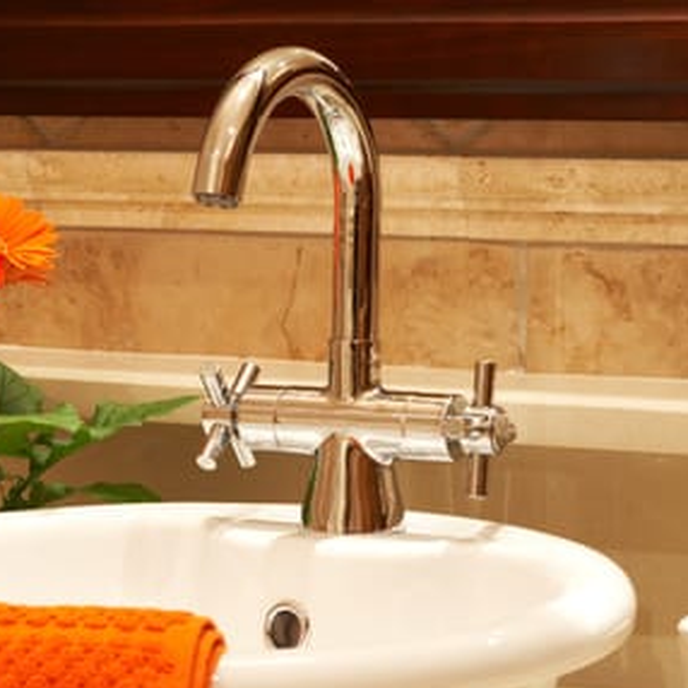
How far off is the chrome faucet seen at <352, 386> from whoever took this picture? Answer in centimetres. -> Approximately 176.9 centimetres.
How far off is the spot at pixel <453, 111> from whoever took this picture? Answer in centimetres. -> Approximately 195.7 centimetres.
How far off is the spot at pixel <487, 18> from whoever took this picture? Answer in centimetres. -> Approximately 194.1 centimetres.
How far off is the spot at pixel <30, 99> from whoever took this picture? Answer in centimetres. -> Approximately 205.6 centimetres.
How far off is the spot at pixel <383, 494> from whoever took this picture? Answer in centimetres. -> Approximately 178.0 centimetres.
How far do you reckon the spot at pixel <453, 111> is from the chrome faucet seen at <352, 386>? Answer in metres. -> Approximately 0.260 metres.
